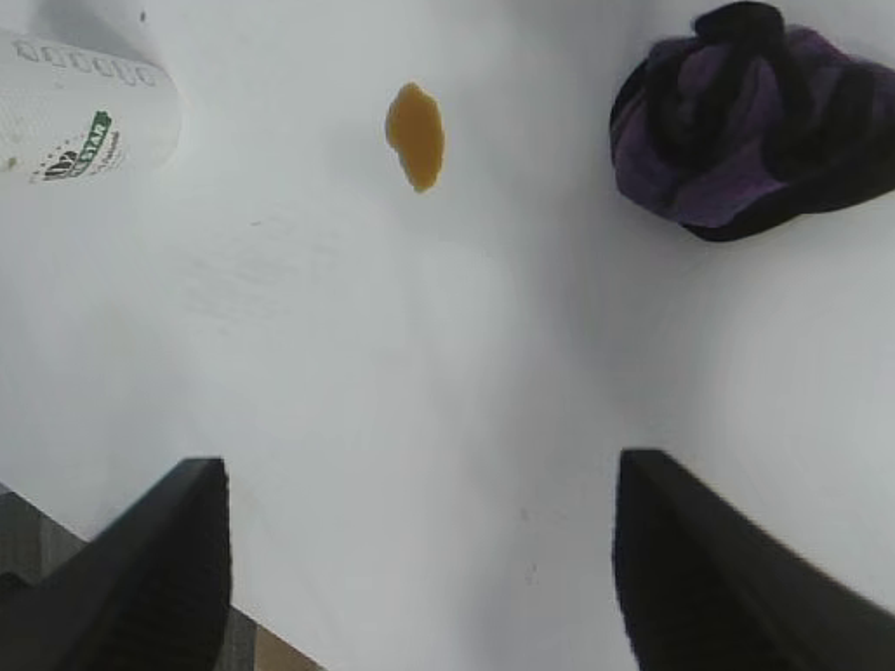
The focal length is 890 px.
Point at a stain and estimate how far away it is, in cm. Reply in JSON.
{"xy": [412, 124], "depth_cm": 37.9}
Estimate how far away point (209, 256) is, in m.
0.46
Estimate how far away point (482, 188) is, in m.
0.36
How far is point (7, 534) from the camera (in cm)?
223.2
